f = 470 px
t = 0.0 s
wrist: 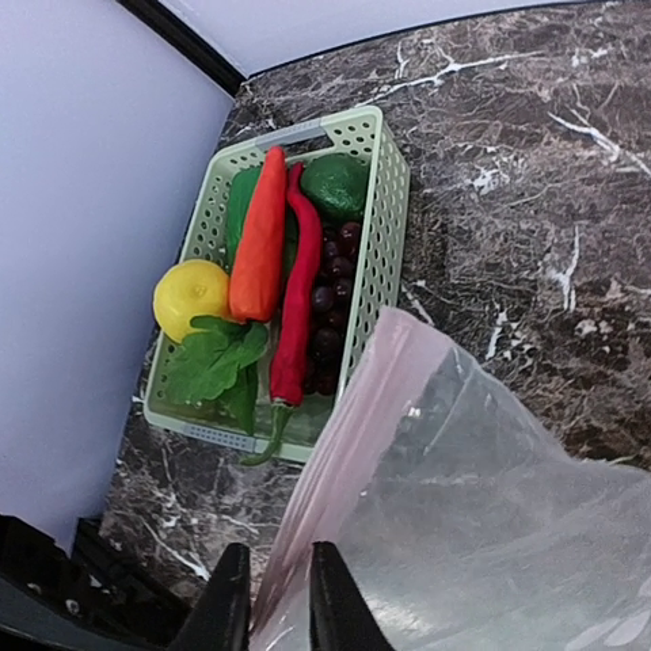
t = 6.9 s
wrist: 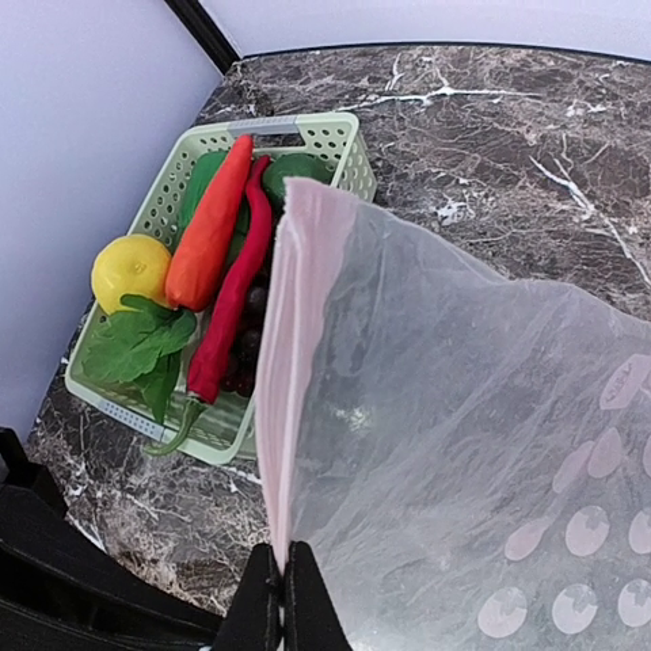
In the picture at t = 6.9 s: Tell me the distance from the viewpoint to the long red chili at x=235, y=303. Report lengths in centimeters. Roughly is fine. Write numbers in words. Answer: Thirty-four centimetres.
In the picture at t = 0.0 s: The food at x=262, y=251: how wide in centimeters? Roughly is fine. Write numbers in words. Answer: Four centimetres.
